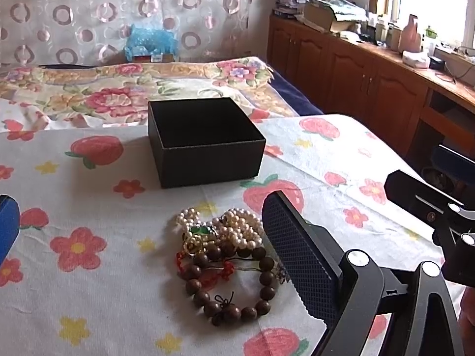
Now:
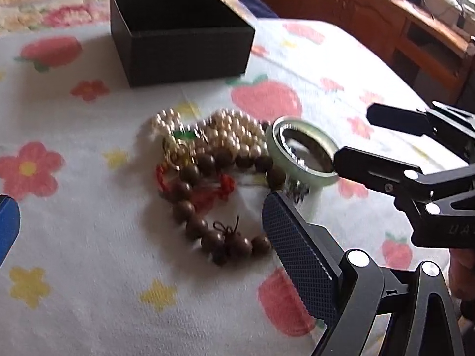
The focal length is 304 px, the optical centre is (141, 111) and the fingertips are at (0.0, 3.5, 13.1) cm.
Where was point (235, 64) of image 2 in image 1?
[248, 169]
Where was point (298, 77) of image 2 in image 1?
[305, 175]
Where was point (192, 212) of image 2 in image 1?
[199, 288]
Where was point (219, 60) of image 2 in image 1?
[234, 167]
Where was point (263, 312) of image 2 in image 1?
out of view
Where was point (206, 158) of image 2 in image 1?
[214, 249]
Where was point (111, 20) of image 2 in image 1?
[149, 124]
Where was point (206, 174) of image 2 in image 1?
[213, 260]
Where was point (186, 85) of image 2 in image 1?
[207, 187]
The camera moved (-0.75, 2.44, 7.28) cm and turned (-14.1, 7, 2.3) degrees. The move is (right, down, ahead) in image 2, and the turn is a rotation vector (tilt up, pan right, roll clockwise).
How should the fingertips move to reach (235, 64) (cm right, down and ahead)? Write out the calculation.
In image 1: (248, 169)
Lens distortion: too large to triangulate
Estimated depth ~ 29.5 cm
Right of the camera ~ 9.6 cm
Down from the camera ~ -4.8 cm
Offset = (right, down, depth) - fingertips = (9.6, -4.8, 29.5) - (0.0, 3.5, 13.1) = (9.6, -8.3, 16.4) cm
Would closing now pinch that exact spot? no
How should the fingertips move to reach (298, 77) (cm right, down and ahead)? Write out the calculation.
In image 1: (305, 175)
Lens distortion: too large to triangulate
Estimated depth ~ 31.4 cm
Right of the camera ~ 18.0 cm
Down from the camera ~ -3.8 cm
Offset = (right, down, depth) - fingertips = (18.0, -3.8, 31.4) - (0.0, 3.5, 13.1) = (18.0, -7.3, 18.3) cm
Would closing now pinch that exact spot? no
